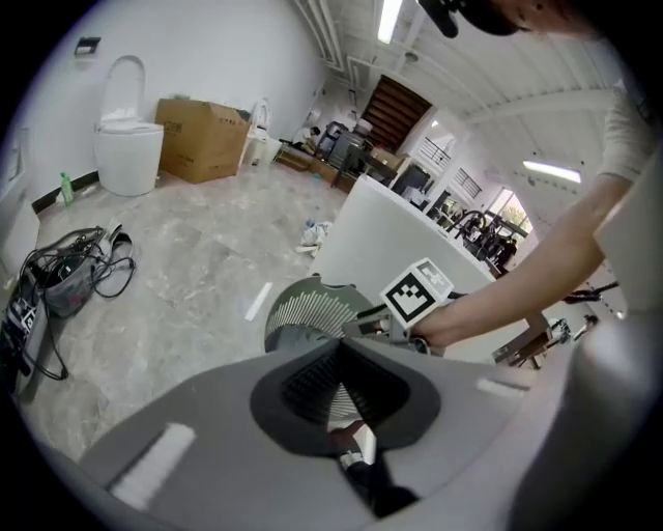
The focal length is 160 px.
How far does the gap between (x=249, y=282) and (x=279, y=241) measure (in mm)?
380

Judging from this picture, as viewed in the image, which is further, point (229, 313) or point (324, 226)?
point (324, 226)

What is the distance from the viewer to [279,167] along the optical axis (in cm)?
229.2

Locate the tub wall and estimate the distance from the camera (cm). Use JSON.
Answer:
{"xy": [383, 233], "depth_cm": 45.5}

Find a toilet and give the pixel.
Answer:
[128,144]

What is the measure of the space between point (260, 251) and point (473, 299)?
0.881m

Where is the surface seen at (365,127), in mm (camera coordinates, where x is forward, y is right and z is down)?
(2704, 645, -2994)

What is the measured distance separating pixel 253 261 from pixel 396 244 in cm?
66.0

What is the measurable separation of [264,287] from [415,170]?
376.1cm

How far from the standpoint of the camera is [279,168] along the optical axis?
2217 millimetres

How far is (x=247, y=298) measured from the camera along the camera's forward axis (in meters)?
0.588

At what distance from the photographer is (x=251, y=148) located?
5.329 feet

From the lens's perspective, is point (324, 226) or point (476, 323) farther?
point (324, 226)

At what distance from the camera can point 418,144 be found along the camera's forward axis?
2667mm

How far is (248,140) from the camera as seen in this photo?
4.589 feet

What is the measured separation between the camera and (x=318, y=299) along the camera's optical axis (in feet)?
1.585

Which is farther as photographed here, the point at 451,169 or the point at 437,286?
the point at 451,169

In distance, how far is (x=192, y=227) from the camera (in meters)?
0.666

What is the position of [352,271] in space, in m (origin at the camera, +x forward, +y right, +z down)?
(0.551, 0.062, 0.022)
